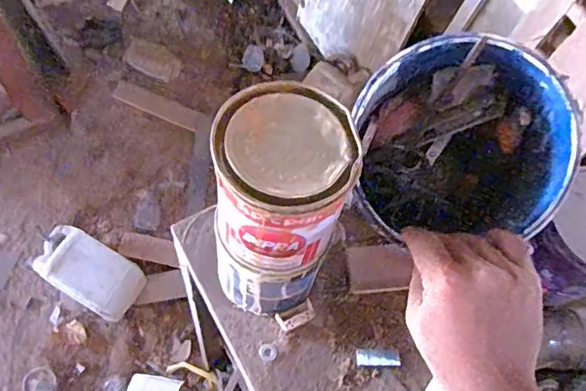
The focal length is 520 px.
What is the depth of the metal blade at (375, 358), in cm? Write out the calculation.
Edges: (355, 358), (400, 359)
Physical size: about 4.8 cm
Apparent size = sqrt((400 - 355)^2 + (359 - 358)^2) = 45 px
Distance from the camera = focal length * physical size / apparent size = 520 * 4.8 / 45 = 55.5 cm
